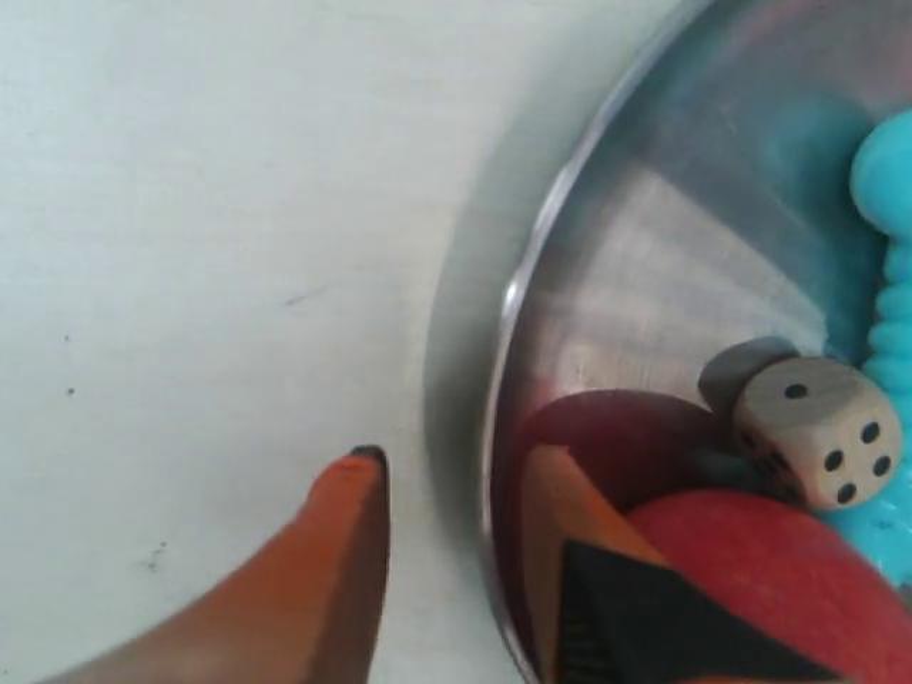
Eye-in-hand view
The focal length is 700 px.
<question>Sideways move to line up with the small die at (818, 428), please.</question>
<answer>right by 0.075 m</answer>
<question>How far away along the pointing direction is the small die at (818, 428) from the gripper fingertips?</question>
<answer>0.029 m</answer>
